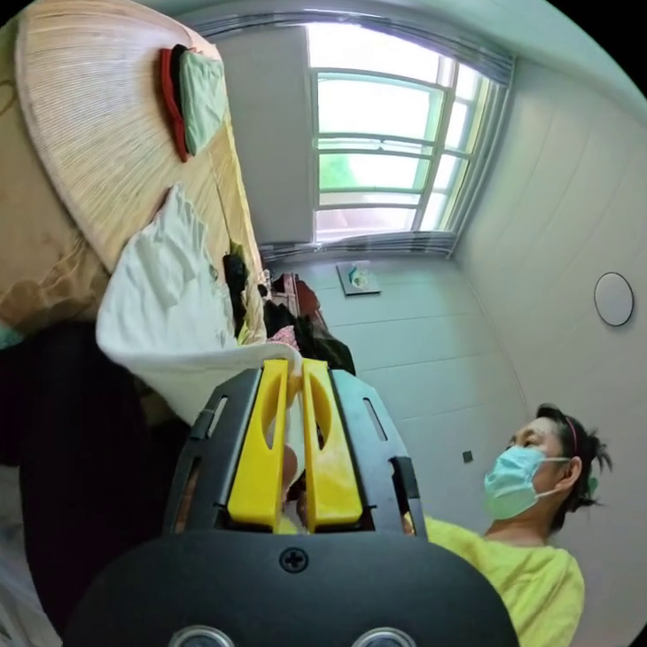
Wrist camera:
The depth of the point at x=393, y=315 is 273.1 cm.
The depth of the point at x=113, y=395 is 20.3 cm.
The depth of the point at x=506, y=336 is 245.7 cm.
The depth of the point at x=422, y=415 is 214.4 cm.
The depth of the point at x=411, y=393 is 225.8 cm.
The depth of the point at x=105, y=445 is 16.8 cm.
